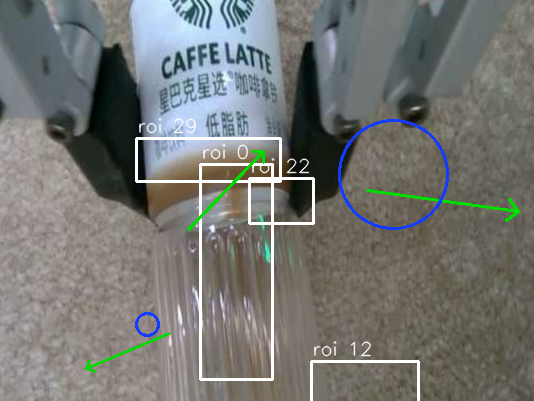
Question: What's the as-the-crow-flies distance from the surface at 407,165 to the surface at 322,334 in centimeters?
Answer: Somewhere around 6.1 centimetres.

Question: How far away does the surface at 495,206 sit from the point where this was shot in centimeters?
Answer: 13.0 centimetres or so.

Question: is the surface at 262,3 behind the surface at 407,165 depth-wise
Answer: nope

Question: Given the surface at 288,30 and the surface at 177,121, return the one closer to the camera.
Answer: Pretty sure it's the surface at 177,121.

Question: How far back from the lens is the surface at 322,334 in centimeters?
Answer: Maybe 12.3 centimetres.

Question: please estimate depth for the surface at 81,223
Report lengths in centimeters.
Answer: Estimated at 13.2 centimetres.

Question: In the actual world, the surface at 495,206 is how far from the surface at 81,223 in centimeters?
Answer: 16.7 centimetres or so.

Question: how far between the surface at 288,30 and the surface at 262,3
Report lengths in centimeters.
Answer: Just about 4.4 centimetres.

